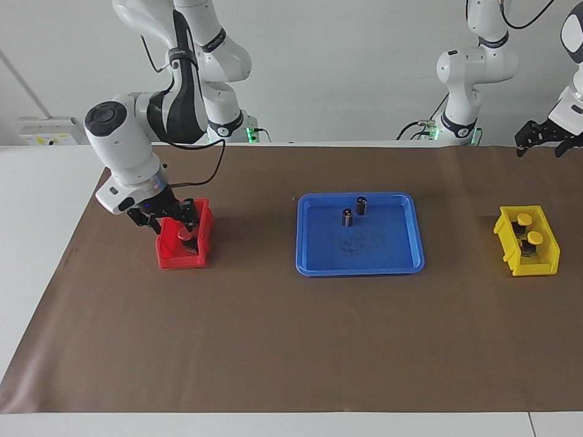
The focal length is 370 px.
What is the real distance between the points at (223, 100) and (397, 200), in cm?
64.4
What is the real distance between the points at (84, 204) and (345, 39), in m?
1.172
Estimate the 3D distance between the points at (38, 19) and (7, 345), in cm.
132.0
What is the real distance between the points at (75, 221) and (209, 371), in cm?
60.7
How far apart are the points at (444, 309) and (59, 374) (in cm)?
88.3
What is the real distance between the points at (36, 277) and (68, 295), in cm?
10.9
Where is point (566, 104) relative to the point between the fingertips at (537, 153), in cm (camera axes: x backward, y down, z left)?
19.6, -5.6, 5.1
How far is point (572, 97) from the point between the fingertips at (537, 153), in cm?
21.0
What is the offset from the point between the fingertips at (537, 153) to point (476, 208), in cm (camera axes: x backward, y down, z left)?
-23.2, 12.1, 6.0
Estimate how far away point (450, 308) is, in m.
0.923
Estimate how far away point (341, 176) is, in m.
1.169
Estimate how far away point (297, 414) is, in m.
0.779
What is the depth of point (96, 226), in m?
1.043
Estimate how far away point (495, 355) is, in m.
0.858
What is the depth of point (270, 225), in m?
1.057
